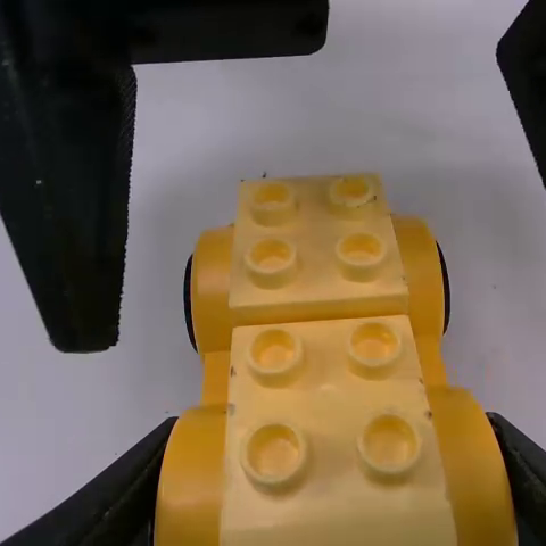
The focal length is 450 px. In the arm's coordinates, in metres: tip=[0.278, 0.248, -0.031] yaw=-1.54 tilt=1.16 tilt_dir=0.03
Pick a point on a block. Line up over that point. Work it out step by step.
Block: at (333, 460)
Spot straight below the gripper: (332, 441)
Error right in the picture: about 0.000 m
Error up in the picture: about -0.014 m
Picture right, in the arm's axes = (cos(yaw), sin(yaw)) = (cos(-1.54), sin(-1.54)) = (0.031, -1.000)
Picture up, in the arm's axes = (-sin(yaw), cos(yaw)) = (1.000, 0.031)
Move = error right * picture right + error up * picture up = 0.000 * (0.031, -1.000) + (-0.014) * (1.000, 0.031) = (-0.014, 0.000) m
Goal = tip + move = (0.278, 0.248) + (-0.014, 0.000) = (0.264, 0.248) m
Distance to move = sqrt((-0.014)^2 + 0.000^2) = 0.014 m
Lined up to begin with (within 0.02 m)? 0.014 < 0.02, so yes
